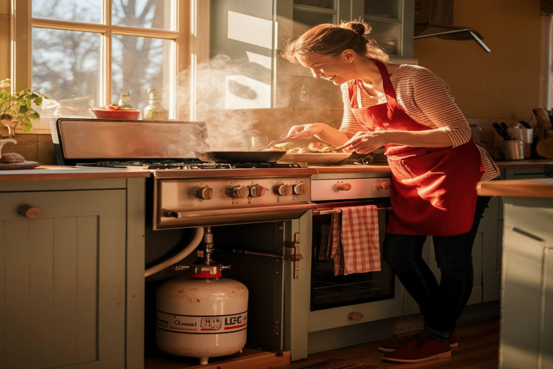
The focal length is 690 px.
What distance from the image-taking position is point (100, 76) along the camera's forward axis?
3.18 meters

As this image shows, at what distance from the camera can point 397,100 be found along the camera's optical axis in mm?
2653

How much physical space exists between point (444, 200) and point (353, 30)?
2.49 ft

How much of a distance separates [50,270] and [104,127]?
2.96 ft

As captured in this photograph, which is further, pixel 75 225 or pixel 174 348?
pixel 174 348

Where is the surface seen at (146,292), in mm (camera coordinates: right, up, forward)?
(-529, -438, 2814)

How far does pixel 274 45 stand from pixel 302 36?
0.46 metres

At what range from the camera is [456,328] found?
3.40 m

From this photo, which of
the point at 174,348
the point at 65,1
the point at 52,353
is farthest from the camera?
the point at 65,1

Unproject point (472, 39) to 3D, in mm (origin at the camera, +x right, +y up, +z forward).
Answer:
(1223, 905, 4328)

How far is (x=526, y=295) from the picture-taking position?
1552mm

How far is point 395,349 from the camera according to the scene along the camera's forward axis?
2.90 meters

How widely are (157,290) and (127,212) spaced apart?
513mm

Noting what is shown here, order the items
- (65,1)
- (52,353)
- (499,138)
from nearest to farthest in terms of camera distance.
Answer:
(52,353)
(65,1)
(499,138)

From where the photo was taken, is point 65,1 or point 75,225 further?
point 65,1

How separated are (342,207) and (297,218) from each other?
24 centimetres

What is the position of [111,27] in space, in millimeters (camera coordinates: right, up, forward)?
(-764, 725, 3185)

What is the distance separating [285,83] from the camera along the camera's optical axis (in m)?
3.23

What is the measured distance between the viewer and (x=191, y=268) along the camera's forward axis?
8.54 feet

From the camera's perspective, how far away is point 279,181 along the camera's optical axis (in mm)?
2516

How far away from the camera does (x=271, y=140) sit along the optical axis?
3.37 meters

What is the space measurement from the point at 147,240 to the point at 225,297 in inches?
17.7
